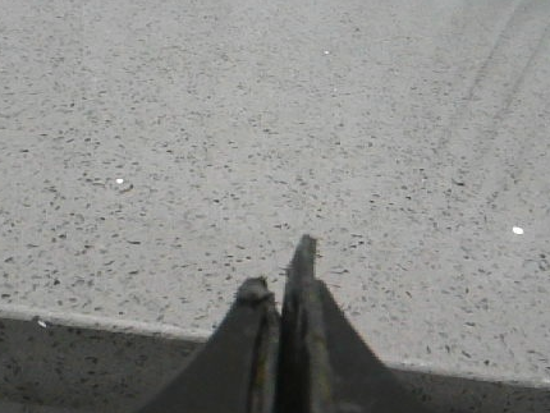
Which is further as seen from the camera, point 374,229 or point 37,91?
point 37,91

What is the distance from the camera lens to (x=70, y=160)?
243 millimetres

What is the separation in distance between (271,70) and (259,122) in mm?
65

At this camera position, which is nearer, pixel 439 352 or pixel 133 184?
pixel 439 352

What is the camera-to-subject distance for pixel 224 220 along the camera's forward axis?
0.228m

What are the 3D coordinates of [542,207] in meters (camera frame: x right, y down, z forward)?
(0.118, 0.001, 0.275)

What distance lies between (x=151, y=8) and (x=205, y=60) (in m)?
0.079

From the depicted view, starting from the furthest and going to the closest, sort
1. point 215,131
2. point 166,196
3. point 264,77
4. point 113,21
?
1. point 113,21
2. point 264,77
3. point 215,131
4. point 166,196

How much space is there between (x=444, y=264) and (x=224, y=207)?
0.084m

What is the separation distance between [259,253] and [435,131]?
0.148 meters

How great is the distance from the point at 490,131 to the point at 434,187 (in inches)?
3.21

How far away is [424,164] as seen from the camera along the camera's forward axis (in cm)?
29.0

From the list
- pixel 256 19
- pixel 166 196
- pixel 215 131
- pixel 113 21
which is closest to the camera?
pixel 166 196

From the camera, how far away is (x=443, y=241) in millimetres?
241

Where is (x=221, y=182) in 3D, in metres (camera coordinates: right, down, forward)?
(-0.021, -0.010, 0.249)

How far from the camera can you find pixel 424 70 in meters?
0.390

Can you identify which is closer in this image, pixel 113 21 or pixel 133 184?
pixel 133 184

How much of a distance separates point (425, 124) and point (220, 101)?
0.108 meters

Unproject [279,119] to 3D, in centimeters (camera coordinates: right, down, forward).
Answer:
(0.2, -4.2, 30.1)

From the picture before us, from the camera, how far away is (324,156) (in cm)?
28.0

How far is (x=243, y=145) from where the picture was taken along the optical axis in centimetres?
27.5

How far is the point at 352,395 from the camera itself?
78 millimetres

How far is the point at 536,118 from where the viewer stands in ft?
1.179
